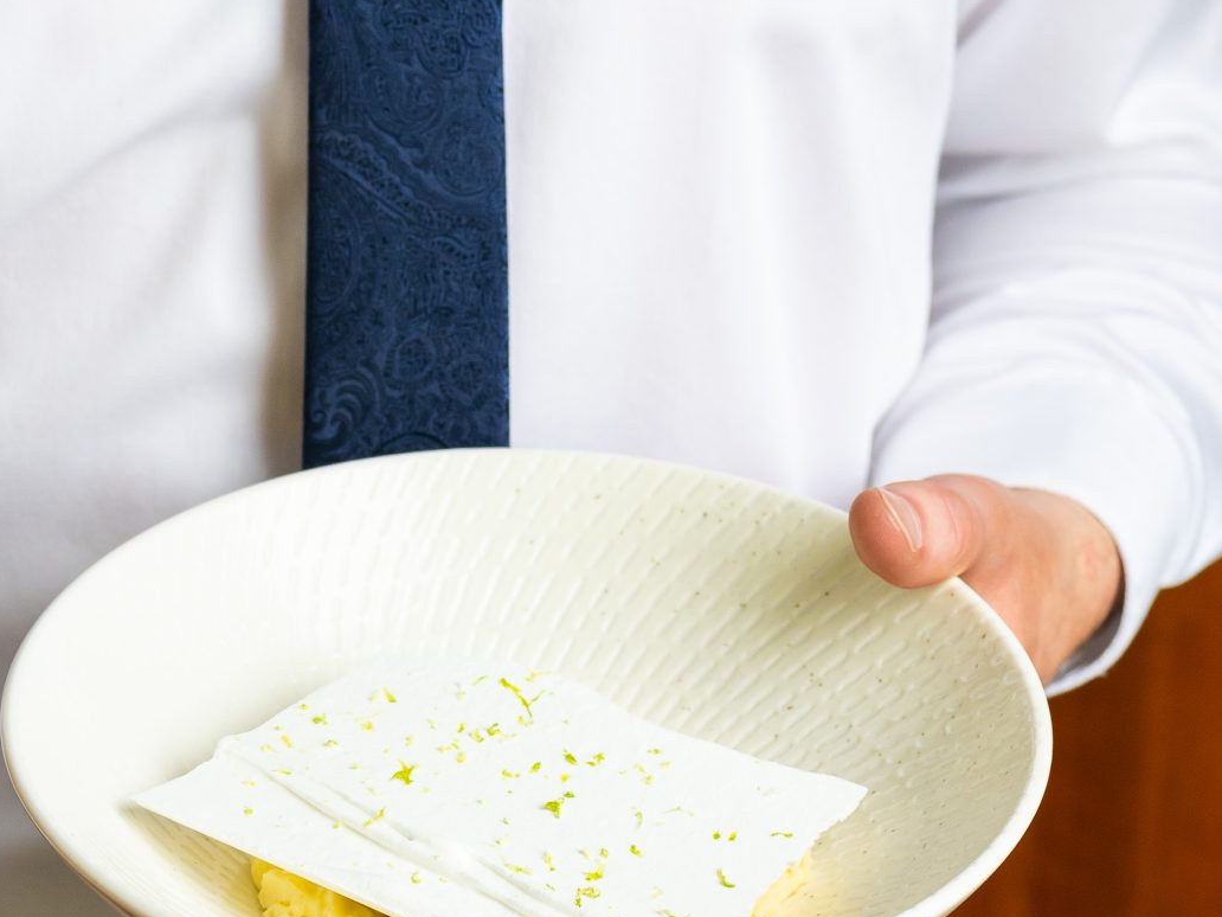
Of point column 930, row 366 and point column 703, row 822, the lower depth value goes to point column 703, row 822.
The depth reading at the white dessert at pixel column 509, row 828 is 94.9 centimeters.
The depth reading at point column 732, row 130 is 104.8 centimeters.
